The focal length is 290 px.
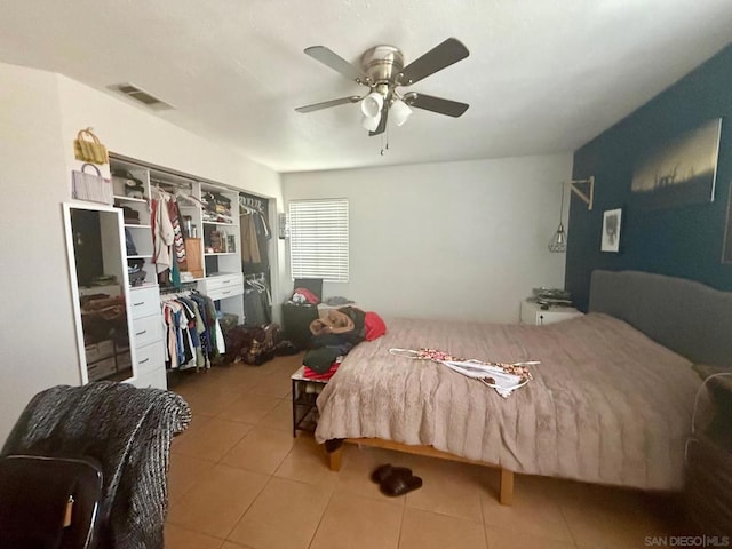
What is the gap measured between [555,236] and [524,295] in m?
0.79

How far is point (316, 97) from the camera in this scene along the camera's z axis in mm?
2072

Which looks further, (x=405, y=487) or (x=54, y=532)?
(x=405, y=487)

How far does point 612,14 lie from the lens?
1339 millimetres

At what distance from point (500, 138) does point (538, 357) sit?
7.04ft

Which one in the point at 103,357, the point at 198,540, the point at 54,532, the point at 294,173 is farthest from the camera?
the point at 294,173

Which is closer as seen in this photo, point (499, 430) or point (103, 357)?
point (499, 430)

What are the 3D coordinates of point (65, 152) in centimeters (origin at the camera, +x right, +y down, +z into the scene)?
(-191, -77, 184)

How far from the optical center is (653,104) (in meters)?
2.13

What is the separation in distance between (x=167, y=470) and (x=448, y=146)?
11.0ft

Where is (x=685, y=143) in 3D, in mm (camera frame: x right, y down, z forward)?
(2033, -833, 1839)

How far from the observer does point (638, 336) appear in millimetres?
1967

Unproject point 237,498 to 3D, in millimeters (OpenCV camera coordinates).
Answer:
(-721, 1253, 1621)

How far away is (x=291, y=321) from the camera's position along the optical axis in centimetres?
398

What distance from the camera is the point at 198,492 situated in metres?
1.65

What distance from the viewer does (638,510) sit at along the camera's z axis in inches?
60.4

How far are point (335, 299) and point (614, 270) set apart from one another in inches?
124

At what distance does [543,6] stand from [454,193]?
2.44 m

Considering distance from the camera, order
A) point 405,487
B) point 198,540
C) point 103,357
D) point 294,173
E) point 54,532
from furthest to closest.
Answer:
point 294,173
point 103,357
point 405,487
point 198,540
point 54,532

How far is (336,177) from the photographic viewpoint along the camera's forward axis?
4.12 meters

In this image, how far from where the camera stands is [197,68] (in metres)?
1.72

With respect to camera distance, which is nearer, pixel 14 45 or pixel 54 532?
pixel 54 532

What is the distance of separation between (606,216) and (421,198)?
1941 millimetres
